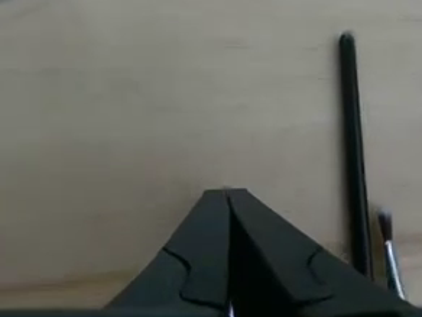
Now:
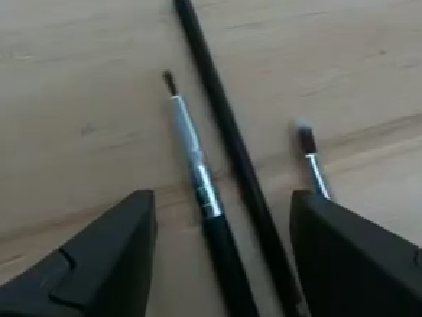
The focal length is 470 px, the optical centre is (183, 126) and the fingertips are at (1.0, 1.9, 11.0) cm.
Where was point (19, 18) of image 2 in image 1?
[137, 55]
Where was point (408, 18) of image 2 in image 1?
out of view
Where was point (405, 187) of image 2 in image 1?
out of view
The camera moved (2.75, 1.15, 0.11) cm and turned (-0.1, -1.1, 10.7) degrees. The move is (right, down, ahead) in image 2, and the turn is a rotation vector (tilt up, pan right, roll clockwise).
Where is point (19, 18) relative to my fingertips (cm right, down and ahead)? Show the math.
In image 1: (137, 55)
Lens distortion: small
Corrected for the turn = (137, 55) rotated by (0.1, 1.1, -10.7) degrees = (134, 63)
Disparity in x = 134 - 19 = 115 px
Pixels from centre = 134 - 183 = -49 px
Depth = (focal length × move right - pixels from centre × move ahead) / disparity = (470 × 2.75 - (-49) × 0.11) / 115 = (1292.5 - (-5.39)) / 115 = 1297.89 / 115 = 11.3 cm
Right of the camera = (x - centre x) × depth / focal length = (19 - 183) × 11.3 / 470 = -3.9 cm
Down from the camera = (y - centre y) × depth / focal length = (18 - 126) × 11.3 / 470 = -2.6 cm
Offset = (right, down, depth) - fingertips = (-3.9, -2.6, 11.3) - (1.0, 1.9, 11.0) = (-4.9, -4.5, 0.3) cm
Would closing now pinch that exact spot? no
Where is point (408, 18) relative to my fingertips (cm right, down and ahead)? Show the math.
In image 1: out of view, so can't triangulate
Depth ≈ 11.8 cm
Right of the camera = (x - centre x) × depth / focal length = (408 - 183) × 11.8 / 470 = 5.6 cm
Down from the camera = (y - centre y) × depth / focal length = (18 - 126) × 11.8 / 470 = -2.7 cm
Offset = (right, down, depth) - fingertips = (5.6, -2.7, 11.8) - (1.0, 1.9, 11.0) = (4.6, -4.6, 0.8) cm
Would closing now pinch that exact spot? no
